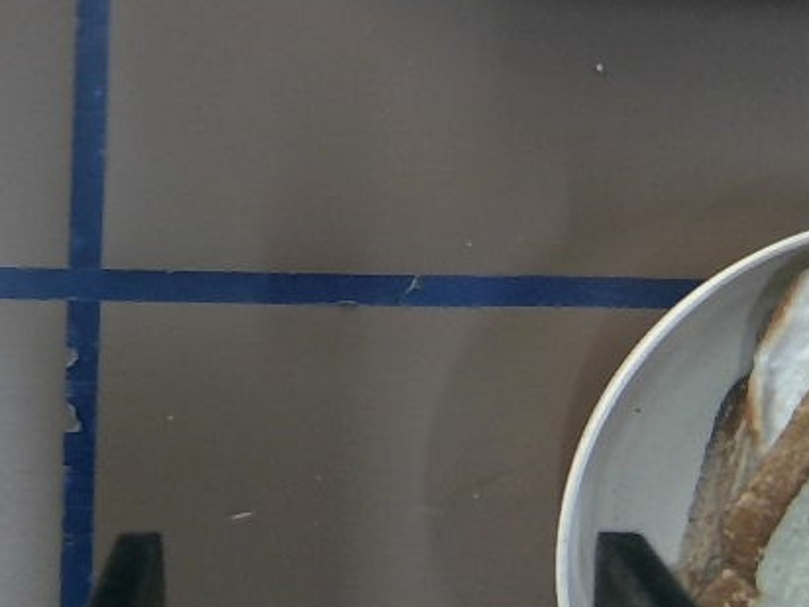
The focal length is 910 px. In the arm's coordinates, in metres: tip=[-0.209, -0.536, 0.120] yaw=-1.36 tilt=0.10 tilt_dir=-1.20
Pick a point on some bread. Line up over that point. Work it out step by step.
Bread: pixel (806, 529)
Where the gripper would land: (308, 392)
Offset right in the image ≈ 0.138 m
Offset up in the image ≈ -0.035 m
Image right, in the arm's axes = (cos(yaw), sin(yaw)) = (cos(-1.36), sin(-1.36)) = (0.209, -0.978)
Image up, in the arm's axes = (-sin(yaw), cos(yaw)) = (0.978, 0.209)
Move = offset right · image right + offset up · image up = 0.138 · (0.209, -0.978) + (-0.035) · (0.978, 0.209) = (-0.005, -0.142) m
Goal = tip + move = (-0.209, -0.536) + (-0.005, -0.142) = (-0.214, -0.678) m
Length of the move = √((-0.005)² + (-0.142)²) = 0.142 m
Lined up already (within 0.02 m)? 0.142 ≥ 0.02, so no
